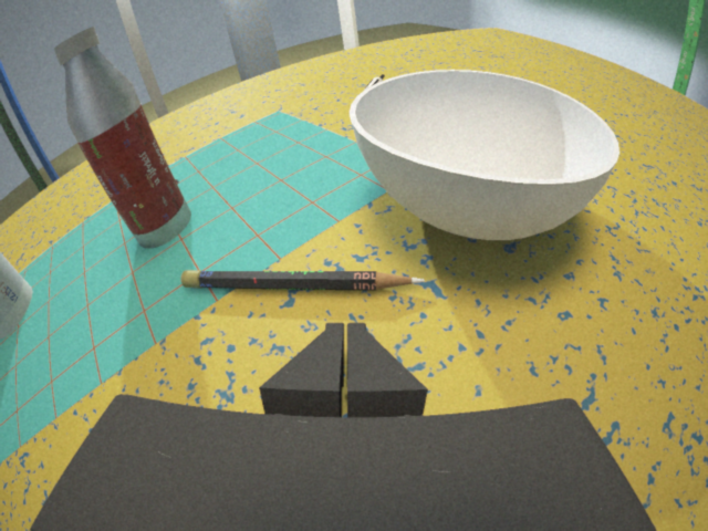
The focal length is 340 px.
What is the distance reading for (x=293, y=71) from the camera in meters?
0.507

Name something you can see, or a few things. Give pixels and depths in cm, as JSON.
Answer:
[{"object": "pencil", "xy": [294, 280], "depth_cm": 17.5}, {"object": "bottle", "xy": [120, 143], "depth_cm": 16.6}, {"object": "bowl", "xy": [486, 143], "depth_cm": 23.7}]

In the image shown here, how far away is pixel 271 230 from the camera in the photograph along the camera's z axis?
220mm

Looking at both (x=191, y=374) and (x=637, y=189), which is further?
(x=637, y=189)

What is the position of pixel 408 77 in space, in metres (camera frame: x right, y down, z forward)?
(0.040, -0.137, 0.216)

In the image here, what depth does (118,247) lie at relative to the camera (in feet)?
0.770

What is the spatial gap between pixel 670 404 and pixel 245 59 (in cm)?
244.8

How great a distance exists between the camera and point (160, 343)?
0.550 ft

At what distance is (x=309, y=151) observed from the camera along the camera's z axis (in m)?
0.289

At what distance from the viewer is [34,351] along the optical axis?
0.169m

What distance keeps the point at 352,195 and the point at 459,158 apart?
8.9 cm

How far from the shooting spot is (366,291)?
0.177 metres

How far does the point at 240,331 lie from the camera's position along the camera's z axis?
0.554ft

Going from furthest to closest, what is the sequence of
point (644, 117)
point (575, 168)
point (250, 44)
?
point (250, 44) → point (644, 117) → point (575, 168)

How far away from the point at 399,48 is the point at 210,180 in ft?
1.632

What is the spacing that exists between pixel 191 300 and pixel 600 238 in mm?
266

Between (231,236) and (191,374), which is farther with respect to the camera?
(231,236)

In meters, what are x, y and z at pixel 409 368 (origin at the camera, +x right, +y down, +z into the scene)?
(0.025, 0.047, 0.145)
